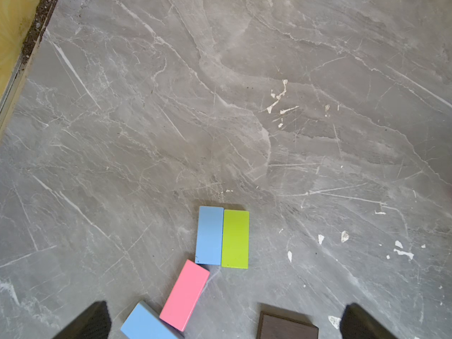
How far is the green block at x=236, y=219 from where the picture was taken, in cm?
Somewhere near 27.7 cm.
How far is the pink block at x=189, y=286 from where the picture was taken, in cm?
Somewhere near 25.4 cm.
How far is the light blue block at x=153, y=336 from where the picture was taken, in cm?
Somewhere near 24.0 cm.
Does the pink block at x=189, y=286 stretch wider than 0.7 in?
Yep
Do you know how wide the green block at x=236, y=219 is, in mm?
I'd put it at 29 mm.
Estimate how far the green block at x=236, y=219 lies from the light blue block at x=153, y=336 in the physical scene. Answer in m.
0.141 m
